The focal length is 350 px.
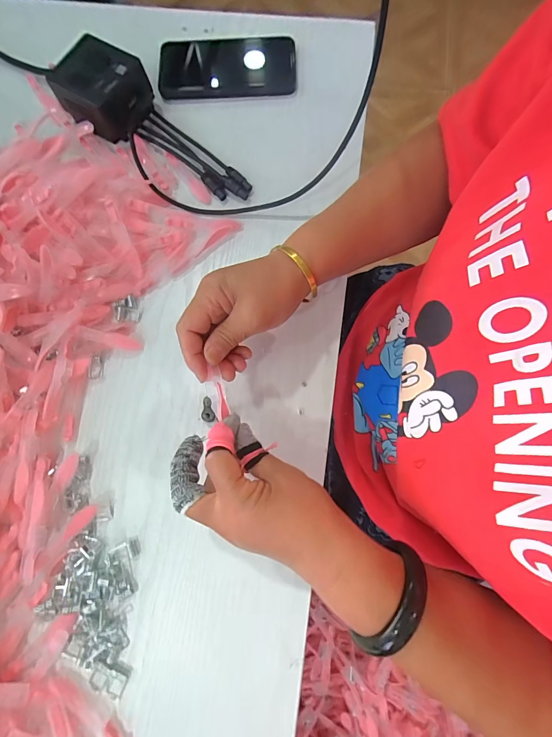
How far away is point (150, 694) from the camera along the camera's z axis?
0.286 m

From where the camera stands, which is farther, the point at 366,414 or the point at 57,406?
the point at 366,414

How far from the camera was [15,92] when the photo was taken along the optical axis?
397 mm

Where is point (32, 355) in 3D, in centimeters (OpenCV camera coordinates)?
(-22.8, -1.3, 32.9)

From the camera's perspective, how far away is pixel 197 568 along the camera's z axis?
1.000ft

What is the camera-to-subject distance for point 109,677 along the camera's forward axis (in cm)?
28.6

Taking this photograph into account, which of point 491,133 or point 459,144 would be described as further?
point 459,144

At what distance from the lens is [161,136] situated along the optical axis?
1.270ft

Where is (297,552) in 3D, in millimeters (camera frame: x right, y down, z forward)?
(14, 118, 225)

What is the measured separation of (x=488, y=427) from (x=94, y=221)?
0.387 metres

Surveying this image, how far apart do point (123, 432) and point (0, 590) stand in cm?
15.9

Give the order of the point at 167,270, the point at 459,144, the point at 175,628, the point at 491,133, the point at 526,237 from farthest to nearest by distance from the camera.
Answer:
the point at 167,270 > the point at 175,628 > the point at 459,144 > the point at 491,133 > the point at 526,237

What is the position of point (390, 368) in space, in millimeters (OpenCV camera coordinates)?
(112, 0, 343)

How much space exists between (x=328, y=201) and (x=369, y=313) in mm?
140

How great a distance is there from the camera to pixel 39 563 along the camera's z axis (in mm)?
296

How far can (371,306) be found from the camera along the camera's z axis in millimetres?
455

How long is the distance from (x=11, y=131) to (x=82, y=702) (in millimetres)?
569

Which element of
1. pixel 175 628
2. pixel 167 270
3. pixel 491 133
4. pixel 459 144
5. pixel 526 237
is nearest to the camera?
pixel 526 237

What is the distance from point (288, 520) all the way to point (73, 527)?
0.678 ft

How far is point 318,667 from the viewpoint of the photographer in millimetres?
575

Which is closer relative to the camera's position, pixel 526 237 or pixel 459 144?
pixel 526 237

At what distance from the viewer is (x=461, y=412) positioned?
235mm

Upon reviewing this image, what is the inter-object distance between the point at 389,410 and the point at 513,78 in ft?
0.837
